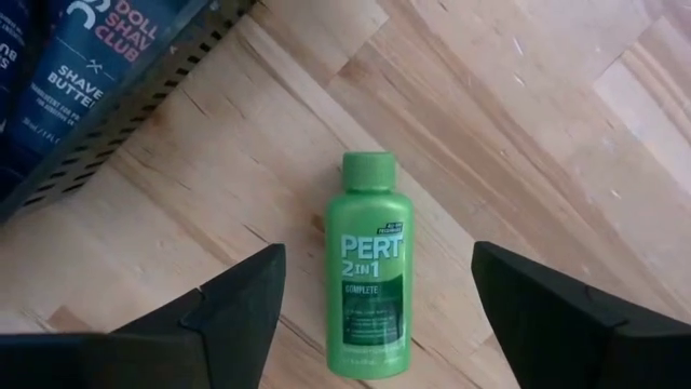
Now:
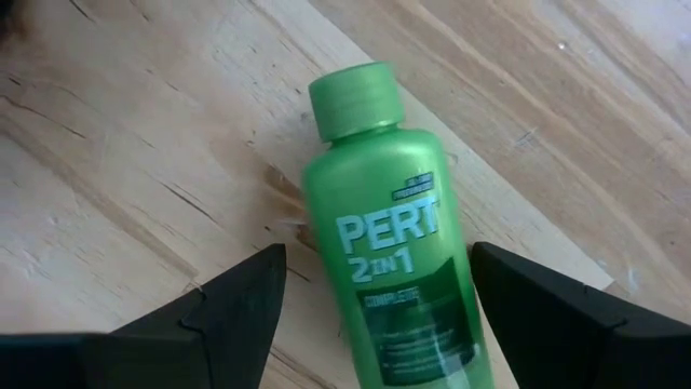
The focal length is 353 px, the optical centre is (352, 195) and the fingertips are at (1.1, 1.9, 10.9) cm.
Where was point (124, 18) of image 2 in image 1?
[228, 115]
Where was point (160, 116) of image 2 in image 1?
[243, 177]
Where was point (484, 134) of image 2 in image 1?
[453, 202]
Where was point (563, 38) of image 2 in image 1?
[502, 148]
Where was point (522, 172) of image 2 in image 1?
[476, 226]
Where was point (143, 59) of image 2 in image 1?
[236, 141]
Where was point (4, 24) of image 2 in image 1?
[146, 114]
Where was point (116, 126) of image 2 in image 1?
[212, 183]
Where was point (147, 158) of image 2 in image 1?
[232, 205]
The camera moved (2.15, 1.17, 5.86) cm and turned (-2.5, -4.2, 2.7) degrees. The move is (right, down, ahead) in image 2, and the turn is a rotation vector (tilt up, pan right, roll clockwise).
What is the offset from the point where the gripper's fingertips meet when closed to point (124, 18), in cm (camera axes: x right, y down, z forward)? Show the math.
Match in image 1: (228, 115)
Lens distortion: small
With the camera's turn undone = (228, 115) rotated by (2.5, 4.2, -2.7) degrees = (251, 106)
Disparity in x = 251 - 124 = 127 px
Pixels from centre = 251 - 352 = -101 px
Depth = (focal length × move right - pixels from centre × move ahead) / disparity = (353 × 2.15 - (-101) × 5.86) / 127 = (758.95 - (-591.86)) / 127 = 1350.81 / 127 = 10.6 cm
Right of the camera = (x - centre x) × depth / focal length = (124 - 352) × 10.6 / 353 = -6.8 cm
Down from the camera = (y - centre y) × depth / focal length = (18 - 195) × 10.6 / 353 = -5.3 cm
From the fingertips = (right, down, depth) - fingertips = (-6.8, -5.3, 10.6) - (1.1, 1.9, 10.9) = (-7.9, -7.2, -0.3) cm
Between the fingers? no
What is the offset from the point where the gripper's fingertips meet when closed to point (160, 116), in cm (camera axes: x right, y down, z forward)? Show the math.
Match in image 1: (243, 177)
Lens distortion: small
With the camera's turn undone = (243, 177) rotated by (2.5, 4.2, -2.7) degrees = (269, 166)
Disparity in x = 269 - 160 = 109 px
Pixels from centre = 269 - 352 = -83 px
Depth = (focal length × move right - pixels from centre × move ahead) / disparity = (353 × 2.15 - (-83) × 5.86) / 109 = (758.95 - (-486.38)) / 109 = 1245.33 / 109 = 11.4 cm
Right of the camera = (x - centre x) × depth / focal length = (160 - 352) × 11.4 / 353 = -6.2 cm
Down from the camera = (y - centre y) × depth / focal length = (116 - 195) × 11.4 / 353 = -2.6 cm
From the fingertips = (right, down, depth) - fingertips = (-6.2, -2.6, 11.4) - (1.1, 1.9, 10.9) = (-7.3, -4.5, 0.5) cm
Between the fingers? no
